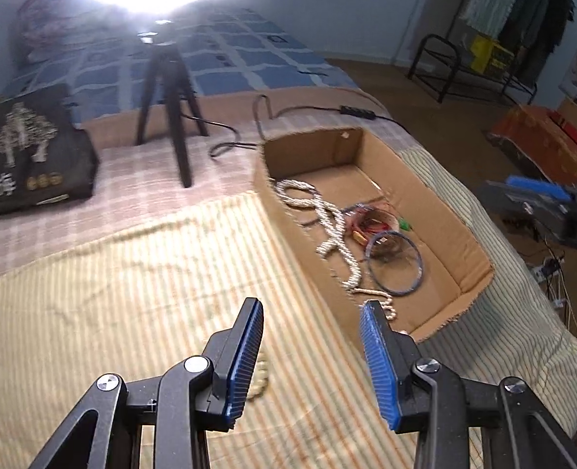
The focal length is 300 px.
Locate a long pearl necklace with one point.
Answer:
[338, 235]

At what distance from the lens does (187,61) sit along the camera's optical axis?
646 mm

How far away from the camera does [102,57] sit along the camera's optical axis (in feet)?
2.05

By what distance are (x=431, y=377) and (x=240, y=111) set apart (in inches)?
19.56

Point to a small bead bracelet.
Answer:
[261,375]

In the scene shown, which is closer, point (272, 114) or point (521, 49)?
point (272, 114)

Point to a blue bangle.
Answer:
(395,264)

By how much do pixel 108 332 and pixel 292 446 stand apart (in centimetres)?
18.8

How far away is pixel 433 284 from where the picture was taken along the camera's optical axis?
0.31 meters

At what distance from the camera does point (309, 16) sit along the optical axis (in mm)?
1409

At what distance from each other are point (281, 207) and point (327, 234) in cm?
7.6

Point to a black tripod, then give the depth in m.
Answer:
(171,117), 0.319 m

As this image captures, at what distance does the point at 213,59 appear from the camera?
2.184 feet

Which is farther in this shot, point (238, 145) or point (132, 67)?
point (132, 67)

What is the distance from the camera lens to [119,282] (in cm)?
26.2

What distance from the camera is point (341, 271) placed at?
12.03 inches

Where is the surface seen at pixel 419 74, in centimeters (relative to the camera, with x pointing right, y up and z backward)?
(90.2, 113.1, -176.8)

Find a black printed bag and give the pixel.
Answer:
(18, 152)

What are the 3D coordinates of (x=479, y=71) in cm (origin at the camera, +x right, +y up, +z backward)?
(129.8, 113.6, -156.1)

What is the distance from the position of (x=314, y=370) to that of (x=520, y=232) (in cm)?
111.2

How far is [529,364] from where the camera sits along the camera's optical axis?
261 mm

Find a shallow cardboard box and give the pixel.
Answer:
(456,215)

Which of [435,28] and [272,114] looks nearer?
[272,114]
